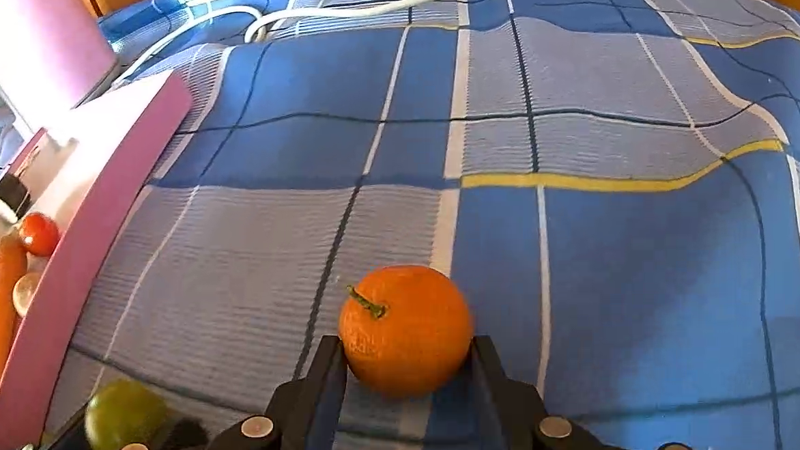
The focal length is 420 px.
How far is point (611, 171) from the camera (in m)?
0.171
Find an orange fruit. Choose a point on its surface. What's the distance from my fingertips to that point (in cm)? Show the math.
Where the fingertips would meet: at (408, 349), depth ≈ 12.9 cm
Orange fruit: at (404, 324), depth ≈ 10.7 cm
Ahead = object depth − fingertip depth = 10.7 − 12.9 = -2.2 cm
Right of the fingertips ≈ -0.1 cm
Down from the fingertips ≈ -1.3 cm
Total distance = √(ahead² + right² + down²) = √((-2.2)² + (-0.1)² + (-1.3)²) = 2.6 cm
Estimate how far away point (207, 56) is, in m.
0.285
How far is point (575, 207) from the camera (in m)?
0.162
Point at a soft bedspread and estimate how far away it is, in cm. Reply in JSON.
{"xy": [688, 206], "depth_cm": 15.1}
